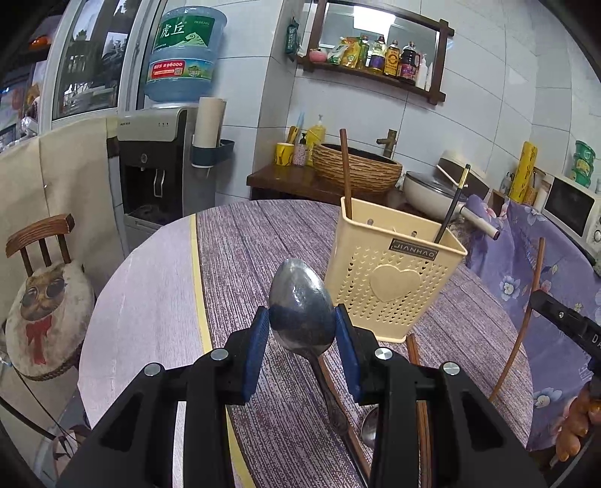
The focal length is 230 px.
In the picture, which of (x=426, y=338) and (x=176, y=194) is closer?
(x=426, y=338)

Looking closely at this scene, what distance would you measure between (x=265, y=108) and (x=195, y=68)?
32.6cm

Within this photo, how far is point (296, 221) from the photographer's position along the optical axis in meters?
0.529

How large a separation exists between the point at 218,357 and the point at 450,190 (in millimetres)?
914

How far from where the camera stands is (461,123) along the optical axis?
87.0cm

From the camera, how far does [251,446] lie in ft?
0.474

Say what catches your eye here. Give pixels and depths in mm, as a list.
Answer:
- bench [150,300]: 254 mm
- metal spoon [300,303]: 114 mm
- black chopstick [449,216]: 240 mm
- brown chopstick [346,172]: 235 mm

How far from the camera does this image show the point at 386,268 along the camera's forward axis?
0.704 ft

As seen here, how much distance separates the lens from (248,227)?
0.465 meters

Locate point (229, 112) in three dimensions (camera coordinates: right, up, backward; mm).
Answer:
(-276, 538, -740)

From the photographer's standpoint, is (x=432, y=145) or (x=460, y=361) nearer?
(x=460, y=361)

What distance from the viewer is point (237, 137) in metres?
0.790

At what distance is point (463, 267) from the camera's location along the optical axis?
50.1cm

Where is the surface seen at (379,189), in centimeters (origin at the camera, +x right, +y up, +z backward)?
(29.4, 23.5, -81.0)

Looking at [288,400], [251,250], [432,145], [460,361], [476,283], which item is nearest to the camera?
[288,400]

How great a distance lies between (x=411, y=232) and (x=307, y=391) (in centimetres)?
21.7

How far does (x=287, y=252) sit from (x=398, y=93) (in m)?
1.066

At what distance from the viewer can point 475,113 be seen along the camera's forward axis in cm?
81.0
